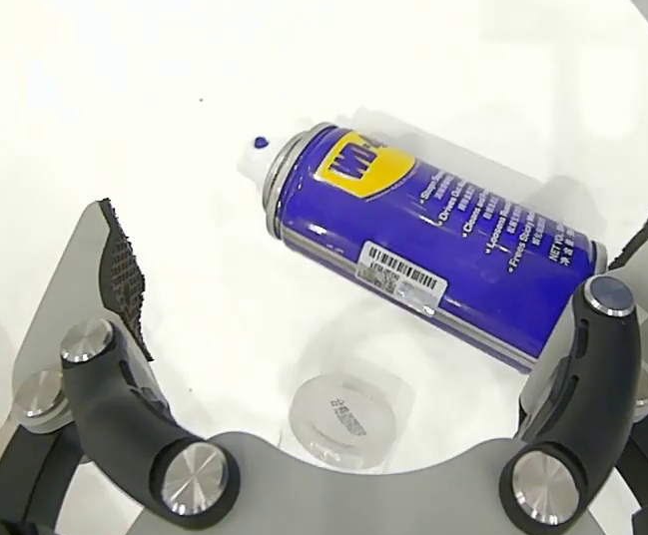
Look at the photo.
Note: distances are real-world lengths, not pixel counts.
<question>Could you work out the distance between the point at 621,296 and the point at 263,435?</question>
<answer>Looks like 18.3 centimetres.</answer>
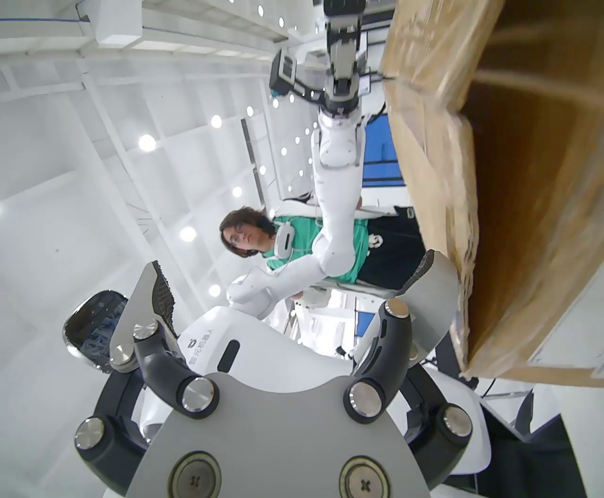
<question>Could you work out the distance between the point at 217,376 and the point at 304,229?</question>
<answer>Looks like 89.2 centimetres.</answer>
